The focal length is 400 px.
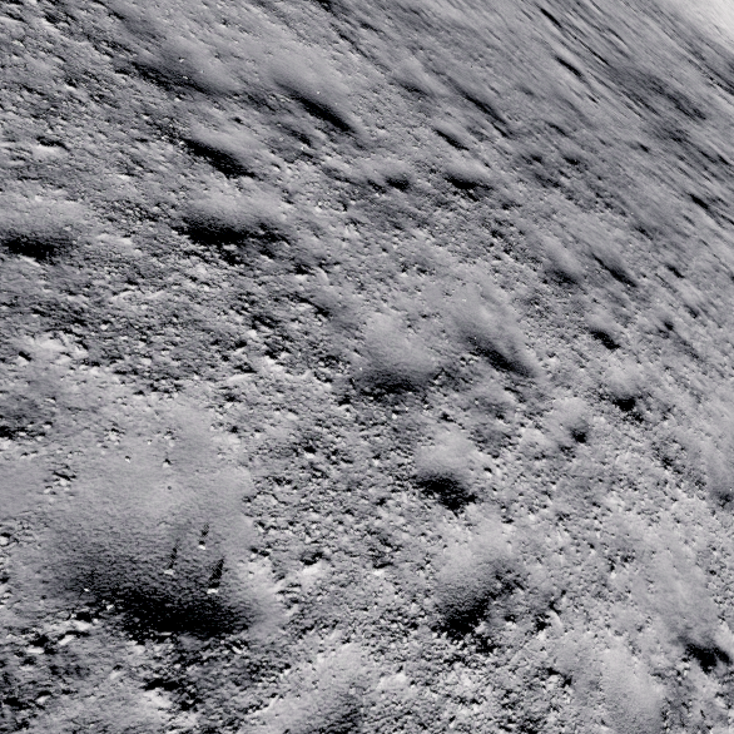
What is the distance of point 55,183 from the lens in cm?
344

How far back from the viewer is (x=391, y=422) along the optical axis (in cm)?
384

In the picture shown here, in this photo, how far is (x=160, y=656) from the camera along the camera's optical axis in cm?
243

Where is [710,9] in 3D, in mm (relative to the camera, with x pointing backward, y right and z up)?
(-36661, 31710, 32881)

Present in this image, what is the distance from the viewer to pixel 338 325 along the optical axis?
4057mm

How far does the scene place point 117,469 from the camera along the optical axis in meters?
2.72

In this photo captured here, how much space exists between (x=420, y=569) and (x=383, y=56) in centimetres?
793

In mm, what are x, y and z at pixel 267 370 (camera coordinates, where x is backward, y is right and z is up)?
(-3507, -858, -32)

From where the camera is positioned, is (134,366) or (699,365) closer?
(134,366)

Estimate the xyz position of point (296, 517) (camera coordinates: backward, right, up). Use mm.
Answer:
(-3093, -543, -1171)

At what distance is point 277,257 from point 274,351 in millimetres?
1082

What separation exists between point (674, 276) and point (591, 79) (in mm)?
7861

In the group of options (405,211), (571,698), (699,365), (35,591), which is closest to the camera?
(35,591)

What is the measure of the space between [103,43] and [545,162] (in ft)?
24.2

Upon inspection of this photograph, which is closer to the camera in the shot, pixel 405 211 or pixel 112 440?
pixel 112 440

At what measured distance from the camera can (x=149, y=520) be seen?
8.80ft

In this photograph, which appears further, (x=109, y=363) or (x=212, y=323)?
(x=212, y=323)

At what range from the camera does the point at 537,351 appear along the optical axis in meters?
5.31

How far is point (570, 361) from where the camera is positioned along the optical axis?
554 cm

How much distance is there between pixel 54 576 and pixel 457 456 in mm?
3222

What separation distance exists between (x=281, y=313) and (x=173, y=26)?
159 inches

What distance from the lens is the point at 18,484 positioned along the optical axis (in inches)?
97.5

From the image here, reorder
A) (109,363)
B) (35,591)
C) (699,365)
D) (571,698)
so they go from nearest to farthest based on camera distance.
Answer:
(35,591) → (109,363) → (571,698) → (699,365)
